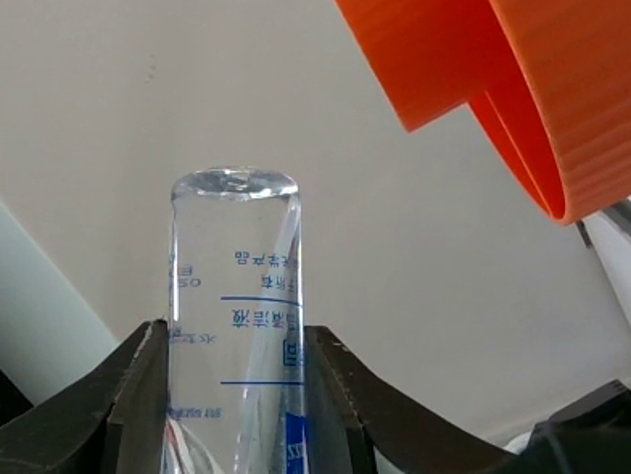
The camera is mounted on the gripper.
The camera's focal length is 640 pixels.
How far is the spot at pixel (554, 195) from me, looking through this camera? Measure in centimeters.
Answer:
About 19.2 centimeters from the camera.
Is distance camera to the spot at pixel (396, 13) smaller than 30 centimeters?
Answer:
Yes
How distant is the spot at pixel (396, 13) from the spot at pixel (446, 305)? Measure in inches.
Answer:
About 25.1 inches.
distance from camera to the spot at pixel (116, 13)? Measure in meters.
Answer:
It's roughly 0.612 meters from the lens.
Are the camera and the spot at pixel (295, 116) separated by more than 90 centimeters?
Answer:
No
